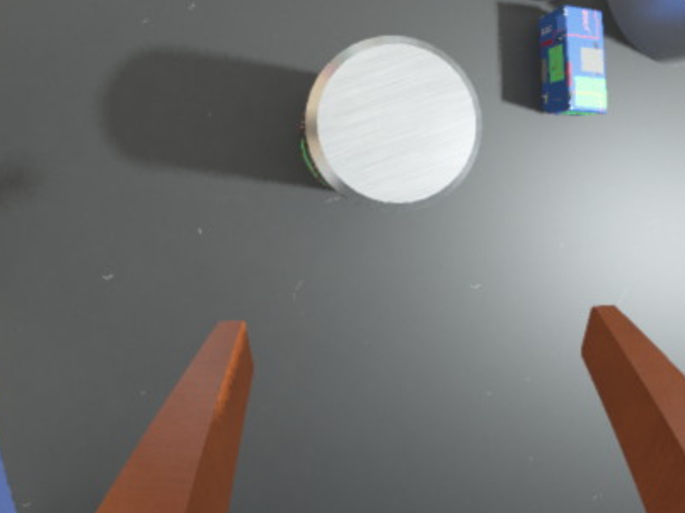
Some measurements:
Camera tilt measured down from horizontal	78°
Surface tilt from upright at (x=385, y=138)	90°
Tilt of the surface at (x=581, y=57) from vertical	90°
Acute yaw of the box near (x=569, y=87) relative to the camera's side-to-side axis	88°
